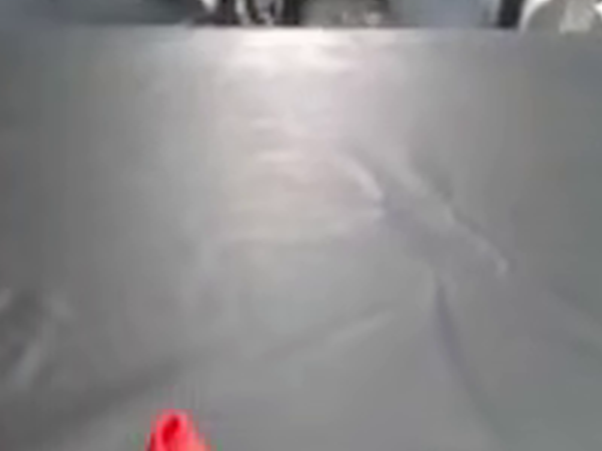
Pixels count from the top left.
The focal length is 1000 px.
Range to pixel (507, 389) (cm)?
I'd say 28.1cm.
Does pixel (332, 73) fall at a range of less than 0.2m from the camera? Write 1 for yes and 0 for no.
0
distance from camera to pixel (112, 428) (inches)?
The depth is 9.8in.
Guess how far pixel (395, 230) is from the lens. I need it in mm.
Close to 352mm.
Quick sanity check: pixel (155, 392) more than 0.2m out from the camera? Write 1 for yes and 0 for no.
1
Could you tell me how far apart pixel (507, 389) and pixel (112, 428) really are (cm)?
Around 10.8cm, point to point.
